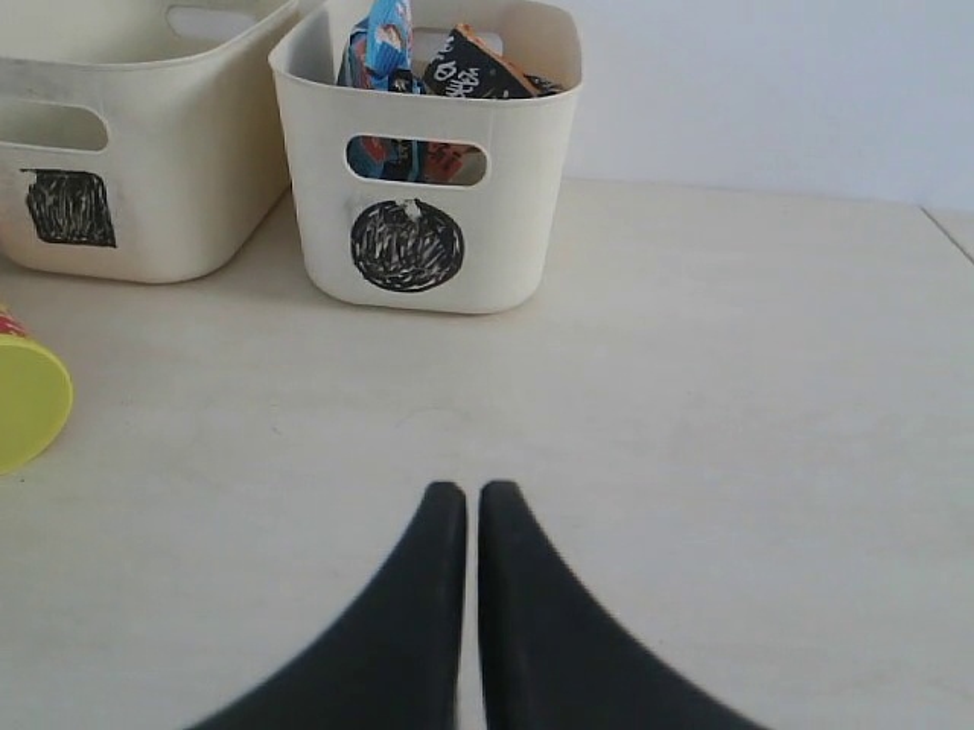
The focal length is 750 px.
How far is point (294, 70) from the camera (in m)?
0.453
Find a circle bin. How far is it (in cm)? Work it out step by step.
Position in the image: (489, 227)
Edge pixels: (288, 156), (565, 156)
Span in pixels = 565 − 288 = 277 px
Real span ≈ 15.7 cm
Distance from the camera = focal length × real span / span in pixels = 750 × 15.7 / 277 = 42.5 cm
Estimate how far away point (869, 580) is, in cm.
33.0
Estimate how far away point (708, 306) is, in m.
0.504
